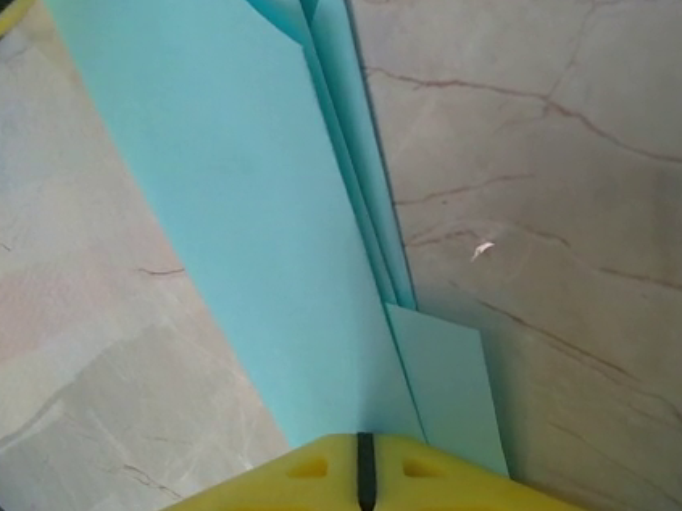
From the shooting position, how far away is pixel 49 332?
0.174 meters

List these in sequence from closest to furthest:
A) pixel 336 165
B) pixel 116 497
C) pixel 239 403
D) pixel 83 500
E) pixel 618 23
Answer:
1. pixel 618 23
2. pixel 336 165
3. pixel 239 403
4. pixel 116 497
5. pixel 83 500

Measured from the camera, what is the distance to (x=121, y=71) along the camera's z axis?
3.84 inches

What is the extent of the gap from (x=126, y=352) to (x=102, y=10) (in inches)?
3.08

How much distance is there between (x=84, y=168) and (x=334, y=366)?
0.067m

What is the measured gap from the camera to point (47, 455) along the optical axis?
0.228 m

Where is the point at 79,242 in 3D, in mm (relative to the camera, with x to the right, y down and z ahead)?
(-56, -3, 138)

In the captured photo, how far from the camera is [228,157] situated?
88 mm

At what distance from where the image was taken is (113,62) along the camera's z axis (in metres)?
0.098

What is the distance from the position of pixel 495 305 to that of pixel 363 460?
0.027 m

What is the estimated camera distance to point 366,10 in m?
0.066

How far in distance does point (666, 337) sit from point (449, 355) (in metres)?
0.025

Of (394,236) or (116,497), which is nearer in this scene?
(394,236)

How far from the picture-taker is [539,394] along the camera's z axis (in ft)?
0.232

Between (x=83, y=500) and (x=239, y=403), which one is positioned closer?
(x=239, y=403)

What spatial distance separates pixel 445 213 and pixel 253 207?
30mm

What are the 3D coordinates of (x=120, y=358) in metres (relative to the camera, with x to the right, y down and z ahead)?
(-0.051, 0.024, 0.148)

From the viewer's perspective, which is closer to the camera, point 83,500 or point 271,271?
point 271,271

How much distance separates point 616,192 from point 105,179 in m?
0.094

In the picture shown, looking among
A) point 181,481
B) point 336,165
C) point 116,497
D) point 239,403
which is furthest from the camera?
point 116,497

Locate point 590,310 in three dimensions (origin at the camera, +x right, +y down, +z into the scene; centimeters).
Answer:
(2.5, 0.5, 6.2)

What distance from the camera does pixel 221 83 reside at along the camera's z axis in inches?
3.25

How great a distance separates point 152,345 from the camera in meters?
0.134
